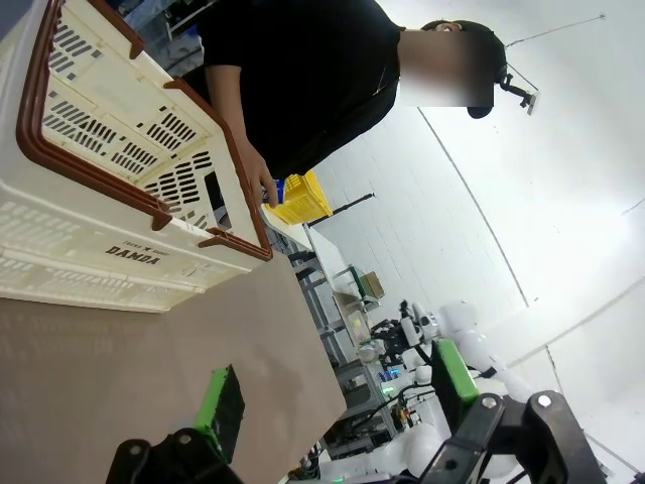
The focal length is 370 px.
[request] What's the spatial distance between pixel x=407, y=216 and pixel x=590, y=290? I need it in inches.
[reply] roughly 96.1 inches
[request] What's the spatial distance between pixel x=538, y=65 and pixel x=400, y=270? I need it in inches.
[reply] roughly 123.4 inches
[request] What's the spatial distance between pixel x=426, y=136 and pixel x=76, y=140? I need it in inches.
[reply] roughly 161.8 inches
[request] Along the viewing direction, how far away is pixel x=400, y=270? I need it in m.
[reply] Roughly 4.175 meters from the viewpoint.
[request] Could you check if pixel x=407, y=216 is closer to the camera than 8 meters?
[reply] yes
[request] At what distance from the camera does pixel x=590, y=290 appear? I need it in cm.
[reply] Estimated at 345.6 centimeters.
